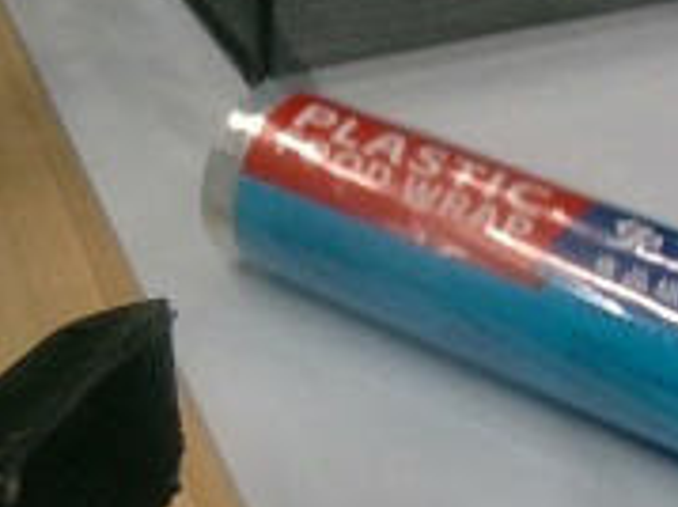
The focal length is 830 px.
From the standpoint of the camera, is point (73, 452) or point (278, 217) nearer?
point (73, 452)

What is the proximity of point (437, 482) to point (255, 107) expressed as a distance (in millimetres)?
124

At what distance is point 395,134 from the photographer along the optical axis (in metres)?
0.249

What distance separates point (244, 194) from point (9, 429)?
18.8cm

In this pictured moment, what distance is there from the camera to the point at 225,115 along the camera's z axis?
0.363m

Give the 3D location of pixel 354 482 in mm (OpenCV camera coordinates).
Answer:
(5, 64, 226)

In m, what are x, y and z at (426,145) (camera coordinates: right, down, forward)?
(0.026, -0.032, 0.245)

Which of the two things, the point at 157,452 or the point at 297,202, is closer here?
the point at 157,452

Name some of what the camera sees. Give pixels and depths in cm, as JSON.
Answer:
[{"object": "roll", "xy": [524, 289], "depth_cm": 22.1}]

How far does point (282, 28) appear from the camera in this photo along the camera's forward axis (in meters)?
0.364

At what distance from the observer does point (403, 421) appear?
0.243 m

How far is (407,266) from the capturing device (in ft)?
0.770

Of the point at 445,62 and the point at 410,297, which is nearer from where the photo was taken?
the point at 410,297

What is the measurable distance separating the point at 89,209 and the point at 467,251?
16.3 cm

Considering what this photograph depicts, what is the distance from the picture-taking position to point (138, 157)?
33.8 cm

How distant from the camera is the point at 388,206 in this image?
23.6 centimetres

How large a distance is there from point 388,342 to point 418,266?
0.043 meters

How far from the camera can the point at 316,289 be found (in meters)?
0.261
